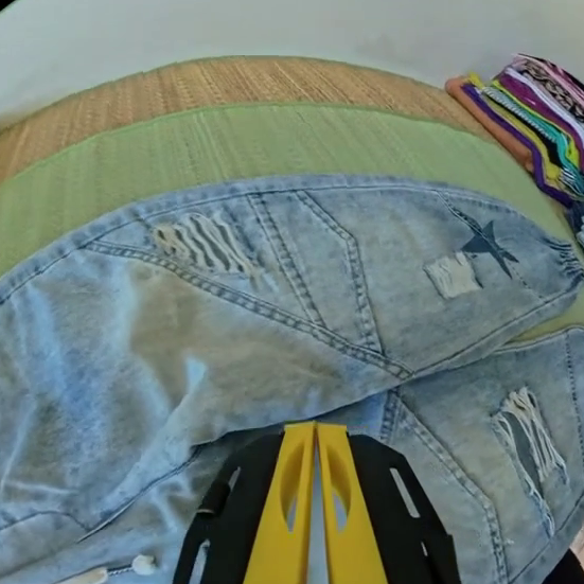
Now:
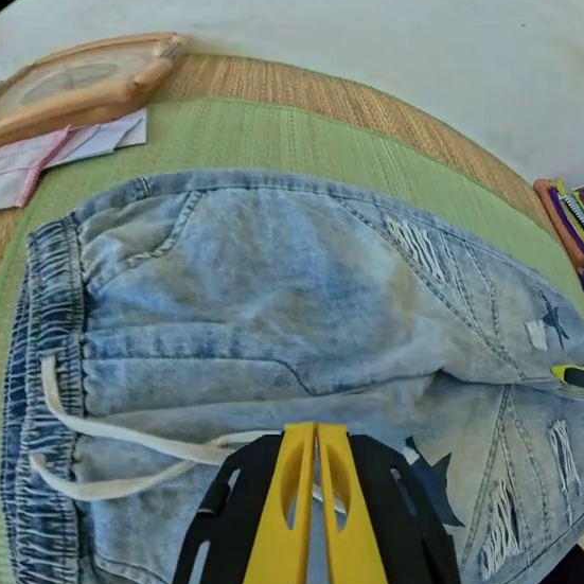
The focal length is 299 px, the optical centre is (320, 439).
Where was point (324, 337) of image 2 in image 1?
[68, 471]
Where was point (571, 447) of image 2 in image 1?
[544, 420]
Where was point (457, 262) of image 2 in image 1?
[280, 228]
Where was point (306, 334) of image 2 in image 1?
[55, 470]
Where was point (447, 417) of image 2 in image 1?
hidden
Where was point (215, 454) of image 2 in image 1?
out of view
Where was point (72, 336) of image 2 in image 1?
out of view
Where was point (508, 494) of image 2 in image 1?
hidden
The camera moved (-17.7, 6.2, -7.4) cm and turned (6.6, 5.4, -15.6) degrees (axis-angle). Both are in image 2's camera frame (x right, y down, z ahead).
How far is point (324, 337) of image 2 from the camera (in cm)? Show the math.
Same point in image 1: (68, 471)
Lens distortion: too large to triangulate
Depth by eye ≈ 21.1 cm
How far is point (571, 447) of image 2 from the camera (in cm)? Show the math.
Same point in image 1: (544, 420)
Lens distortion: too large to triangulate
Depth by eye ≈ 36.3 cm
